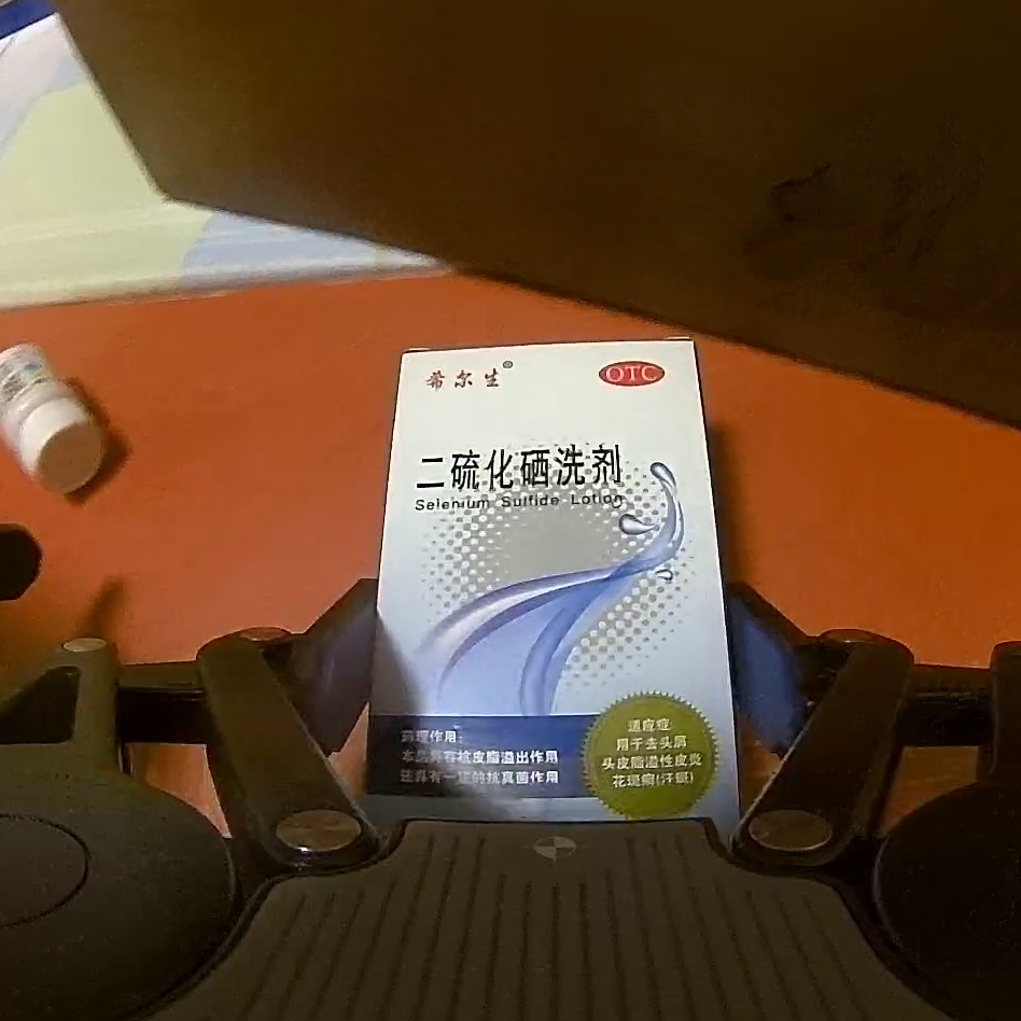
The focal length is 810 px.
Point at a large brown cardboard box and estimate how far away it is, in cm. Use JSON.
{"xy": [663, 123], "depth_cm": 15.9}
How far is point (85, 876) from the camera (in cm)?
4.6
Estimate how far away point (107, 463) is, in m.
0.22
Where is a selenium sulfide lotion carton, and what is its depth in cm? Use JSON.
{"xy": [549, 565], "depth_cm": 12.5}
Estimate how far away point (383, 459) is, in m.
0.21
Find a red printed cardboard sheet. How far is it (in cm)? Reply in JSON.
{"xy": [987, 522], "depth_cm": 18.2}
